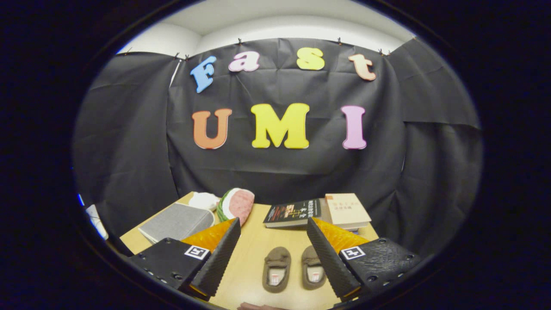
Give me the range from the camera to the wooden table seen at 254,258. Round it. Use a full sentence. -> The wooden table seen at 254,258 has a depth from the camera of 14 inches.
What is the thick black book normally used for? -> Reading
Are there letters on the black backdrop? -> Yes, colourful letters are on the black backdrop.
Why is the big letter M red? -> It's yellow, not red.
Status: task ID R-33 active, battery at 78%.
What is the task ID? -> The task ID is R-33.
Give me the range from the camera to point 273,164. Round it. Use a full sentence. -> Point 273,164 sits 34 inches from the camera.
